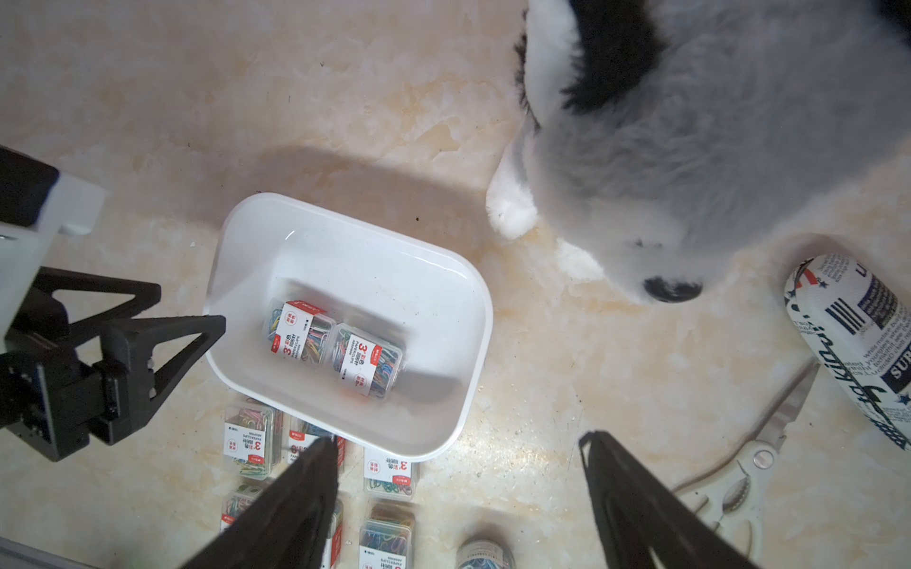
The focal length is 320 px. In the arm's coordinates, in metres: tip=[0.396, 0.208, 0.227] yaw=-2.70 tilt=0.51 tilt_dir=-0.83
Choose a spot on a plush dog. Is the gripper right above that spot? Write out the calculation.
Plush dog: pixel (703, 111)
Spot straight below the gripper: (496, 341)
Gap right in the image ≈ 0.064 m
Gap up in the image ≈ 0.093 m
Image right, in the arm's axes = (cos(yaw), sin(yaw)) = (cos(-2.70), sin(-2.70)) = (-0.904, -0.427)
Image up, in the arm's axes = (-sin(yaw), cos(yaw)) = (0.427, -0.904)
Move = gap right × image right + gap up × image up = 0.064 × (-0.904, -0.427) + 0.093 × (0.427, -0.904) = (-0.018, -0.111) m
New position = tip + move = (0.396, 0.208) + (-0.018, -0.111) = (0.378, 0.097) m
Length of the move = √((-0.018)² + (-0.111)²) = 0.112 m
Lined up (within 0.02 m)? 0.112 ≥ 0.02, so no
